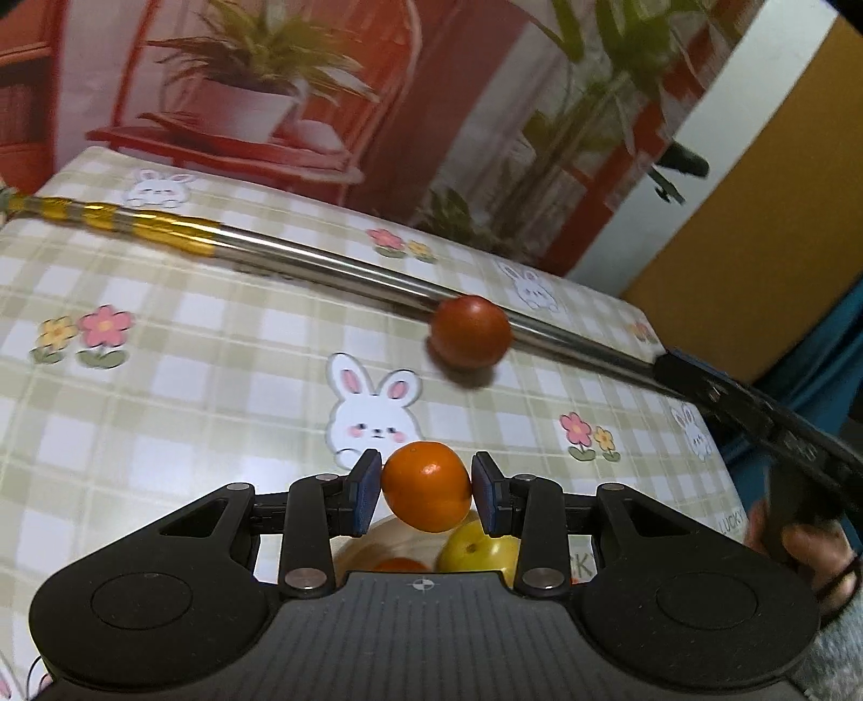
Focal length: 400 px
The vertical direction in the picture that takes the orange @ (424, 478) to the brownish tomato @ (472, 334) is up.
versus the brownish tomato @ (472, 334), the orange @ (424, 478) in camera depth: closer
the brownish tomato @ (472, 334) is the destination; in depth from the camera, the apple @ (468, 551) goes farther
